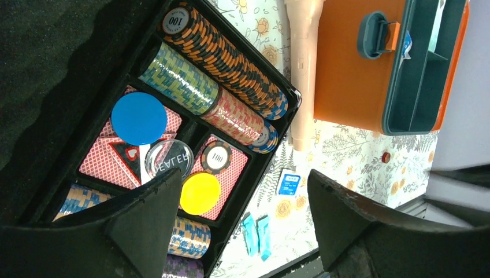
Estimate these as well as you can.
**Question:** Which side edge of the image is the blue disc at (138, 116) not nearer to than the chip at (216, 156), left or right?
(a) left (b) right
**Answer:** b

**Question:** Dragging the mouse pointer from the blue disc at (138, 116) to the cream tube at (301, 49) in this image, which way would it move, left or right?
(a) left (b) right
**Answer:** b

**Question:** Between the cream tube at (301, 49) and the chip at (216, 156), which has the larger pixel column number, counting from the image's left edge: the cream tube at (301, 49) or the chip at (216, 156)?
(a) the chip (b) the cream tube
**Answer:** b

